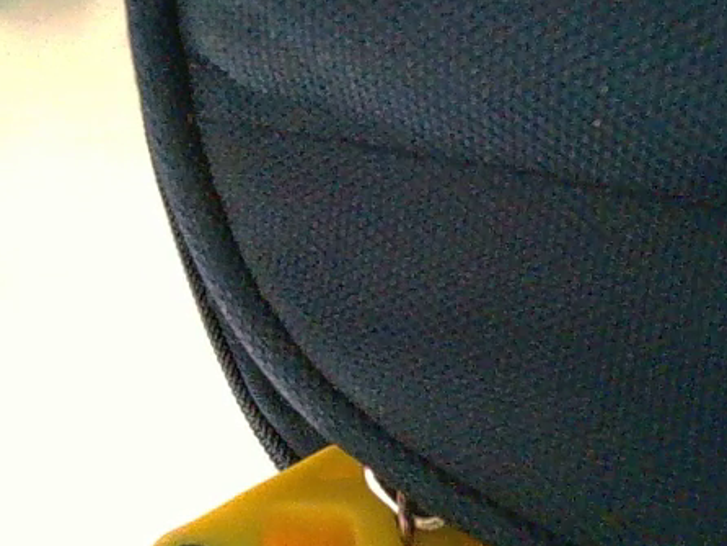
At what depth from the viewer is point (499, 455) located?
0.061 meters

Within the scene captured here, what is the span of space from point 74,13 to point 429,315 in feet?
0.562

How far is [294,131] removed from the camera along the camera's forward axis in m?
0.067

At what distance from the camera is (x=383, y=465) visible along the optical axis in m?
0.062

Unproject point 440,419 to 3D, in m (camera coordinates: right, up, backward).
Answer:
(0.008, -0.014, -0.062)

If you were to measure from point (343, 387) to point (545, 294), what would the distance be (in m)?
0.022

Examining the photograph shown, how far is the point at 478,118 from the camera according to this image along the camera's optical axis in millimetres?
56

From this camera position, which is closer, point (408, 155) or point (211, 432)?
point (408, 155)

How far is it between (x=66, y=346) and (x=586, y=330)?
18.4 cm

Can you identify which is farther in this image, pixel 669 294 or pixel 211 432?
pixel 211 432

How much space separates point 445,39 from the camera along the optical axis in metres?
0.055

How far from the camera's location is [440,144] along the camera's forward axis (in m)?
0.060

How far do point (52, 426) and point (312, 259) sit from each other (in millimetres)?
180

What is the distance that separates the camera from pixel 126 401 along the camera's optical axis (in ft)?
0.647

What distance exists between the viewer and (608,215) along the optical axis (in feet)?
0.185

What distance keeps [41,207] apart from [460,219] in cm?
17.6

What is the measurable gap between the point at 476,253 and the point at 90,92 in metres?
0.163

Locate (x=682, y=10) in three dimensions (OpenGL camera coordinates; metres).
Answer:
(0.025, 0.021, -0.048)

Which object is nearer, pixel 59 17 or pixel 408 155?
pixel 408 155

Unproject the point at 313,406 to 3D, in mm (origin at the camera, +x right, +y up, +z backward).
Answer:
(-5, -13, -64)

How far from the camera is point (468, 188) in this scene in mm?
61
